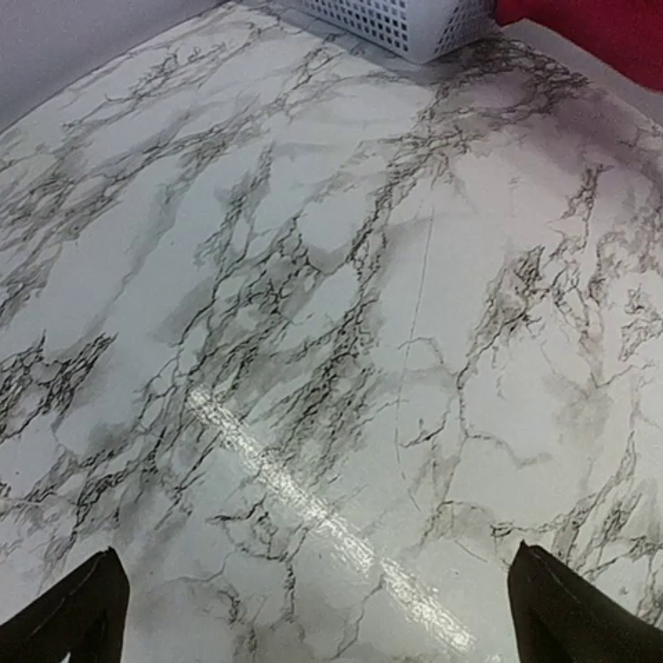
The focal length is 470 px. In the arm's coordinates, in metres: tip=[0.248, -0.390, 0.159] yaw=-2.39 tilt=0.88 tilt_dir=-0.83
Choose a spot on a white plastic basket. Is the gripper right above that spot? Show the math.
White plastic basket: pixel (417, 28)
Spot straight below the gripper: (315, 565)
Error right in the image ≈ 0.099 m
Error up in the image ≈ 0.425 m
Image right, in the arm's axes = (cos(yaw), sin(yaw)) = (cos(-2.39), sin(-2.39)) = (-0.731, -0.683)
Image up, in the arm's axes = (-sin(yaw), cos(yaw)) = (0.683, -0.731)
Move = error right × image right + error up × image up = 0.099 × (-0.731, -0.683) + 0.425 × (0.683, -0.731) = (0.218, -0.378) m
Goal = tip + move = (0.248, -0.390) + (0.218, -0.378) = (0.466, -0.768) m
Distance to move = √(0.218² + (-0.378)²) = 0.436 m
Lined up (within 0.02 m)? 0.436 ≥ 0.02, so no
